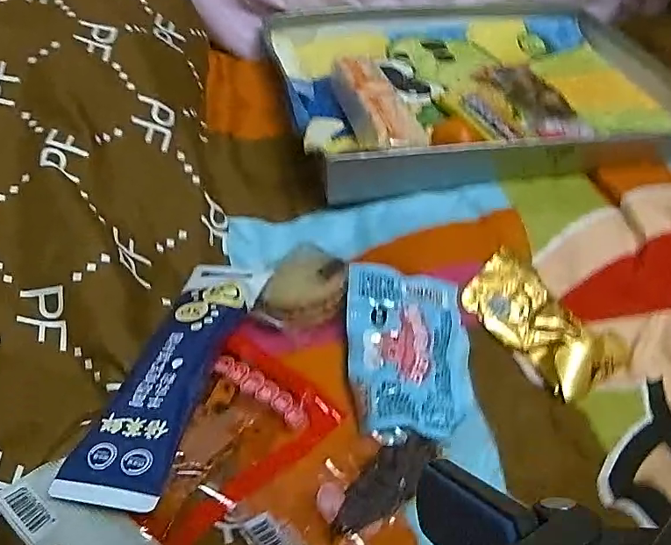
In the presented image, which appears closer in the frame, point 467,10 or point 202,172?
point 202,172

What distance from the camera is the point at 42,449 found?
25.4cm

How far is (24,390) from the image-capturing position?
268mm

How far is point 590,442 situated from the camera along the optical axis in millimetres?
326

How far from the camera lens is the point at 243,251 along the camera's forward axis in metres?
0.402

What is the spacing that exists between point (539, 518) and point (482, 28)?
1.992ft

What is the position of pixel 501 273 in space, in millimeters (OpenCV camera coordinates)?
(99, 0, 384)

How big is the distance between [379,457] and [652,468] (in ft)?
0.490

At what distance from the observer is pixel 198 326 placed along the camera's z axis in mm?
296

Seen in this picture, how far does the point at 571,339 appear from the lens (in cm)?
36.8

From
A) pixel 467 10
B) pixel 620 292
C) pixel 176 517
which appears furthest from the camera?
pixel 467 10

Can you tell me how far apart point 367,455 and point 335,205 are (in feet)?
0.627

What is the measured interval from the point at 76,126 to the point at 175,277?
0.349 ft

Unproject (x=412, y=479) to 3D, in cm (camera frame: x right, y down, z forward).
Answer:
(3.7, 9.3, 28.8)

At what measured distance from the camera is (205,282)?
1.107 feet

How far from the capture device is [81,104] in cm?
35.9

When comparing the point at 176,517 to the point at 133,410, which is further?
the point at 133,410

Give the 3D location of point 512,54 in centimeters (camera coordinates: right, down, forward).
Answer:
(17.7, -20.8, 59.8)

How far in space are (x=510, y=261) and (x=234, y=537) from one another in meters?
0.237

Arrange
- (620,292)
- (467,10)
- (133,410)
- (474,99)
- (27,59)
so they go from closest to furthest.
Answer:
(133,410) → (27,59) → (620,292) → (474,99) → (467,10)

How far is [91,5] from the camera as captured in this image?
401mm

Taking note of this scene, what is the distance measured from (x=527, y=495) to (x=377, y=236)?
0.188 metres

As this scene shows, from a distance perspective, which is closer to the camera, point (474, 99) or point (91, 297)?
point (91, 297)
